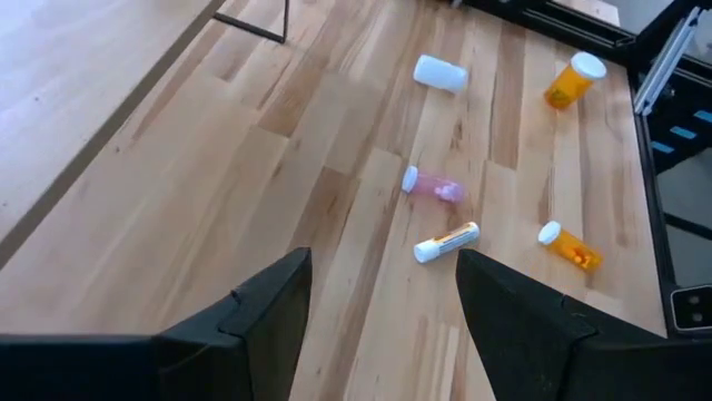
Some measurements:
Query: what correction lines the end effector up with the white bottle at [436, 72]? horizontal and vertical
Result: right: 8.9 cm, up: 5.5 cm
Query: State whether the pink bottle at [421, 183] appears left or right of the gripper.
Result: right
Query: Tell me the distance from the viewpoint to the pink bottle at [421, 183].
Result: 39.3 cm
Query: In the approach direction, what's the distance between the fingertips and the white bottle at [436, 72]?
Result: 39.4 cm
